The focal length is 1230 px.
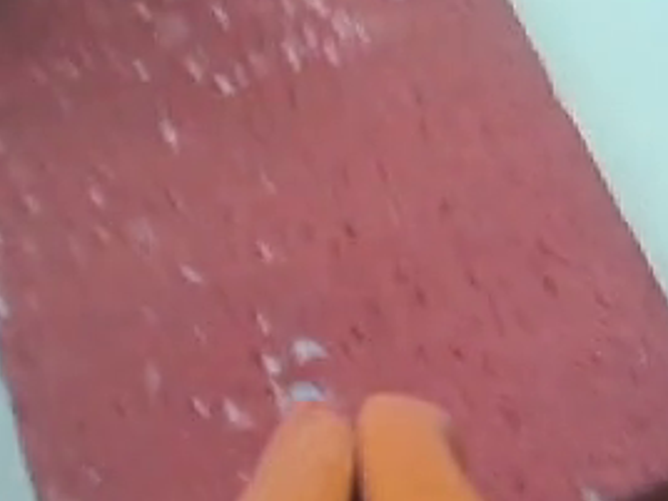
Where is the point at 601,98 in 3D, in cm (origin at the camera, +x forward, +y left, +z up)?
(28.9, -6.4, 3.6)

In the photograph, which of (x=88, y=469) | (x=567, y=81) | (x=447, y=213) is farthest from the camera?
(x=567, y=81)

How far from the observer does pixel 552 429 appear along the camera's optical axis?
0.664 ft

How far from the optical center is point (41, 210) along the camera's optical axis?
216 mm

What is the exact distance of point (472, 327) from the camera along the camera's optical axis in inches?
8.25

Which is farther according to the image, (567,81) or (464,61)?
(567,81)

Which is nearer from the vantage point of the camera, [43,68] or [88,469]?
[88,469]

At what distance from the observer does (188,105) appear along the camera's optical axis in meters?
0.226

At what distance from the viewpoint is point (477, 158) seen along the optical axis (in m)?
0.223

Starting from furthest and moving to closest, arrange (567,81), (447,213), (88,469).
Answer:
(567,81), (447,213), (88,469)

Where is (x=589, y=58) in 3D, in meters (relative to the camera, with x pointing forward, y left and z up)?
(0.294, -0.062, 0.046)

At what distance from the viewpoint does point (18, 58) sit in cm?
22.9

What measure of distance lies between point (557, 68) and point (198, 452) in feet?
0.465

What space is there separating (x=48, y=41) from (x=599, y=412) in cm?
12.1

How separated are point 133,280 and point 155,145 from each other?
0.087 feet

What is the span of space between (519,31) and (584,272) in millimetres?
52

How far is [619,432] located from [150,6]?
11.7 centimetres

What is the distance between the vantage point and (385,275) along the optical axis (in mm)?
213

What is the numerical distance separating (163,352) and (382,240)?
0.042 meters

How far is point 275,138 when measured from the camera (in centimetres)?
22.4

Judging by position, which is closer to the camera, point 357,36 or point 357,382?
point 357,382

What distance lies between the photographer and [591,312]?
0.691 feet

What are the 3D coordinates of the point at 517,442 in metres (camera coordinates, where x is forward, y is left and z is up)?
(0.201, -0.030, -0.031)
